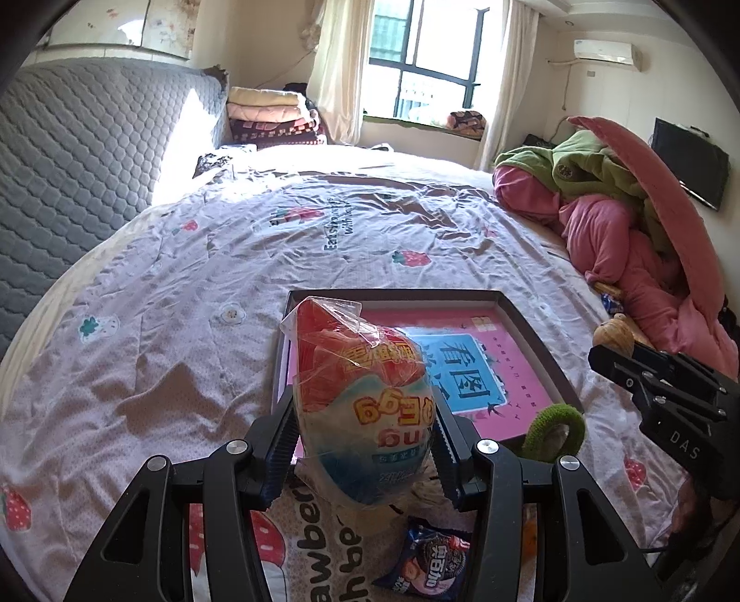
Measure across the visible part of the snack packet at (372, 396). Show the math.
Real span ≈ 4.4 cm
Edges: (296, 407), (430, 389)
Span in the image = √((430 − 296)² + (407 − 389)²) = 135 px
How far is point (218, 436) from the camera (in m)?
0.22
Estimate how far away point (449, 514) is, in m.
0.18
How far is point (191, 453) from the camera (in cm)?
19.8
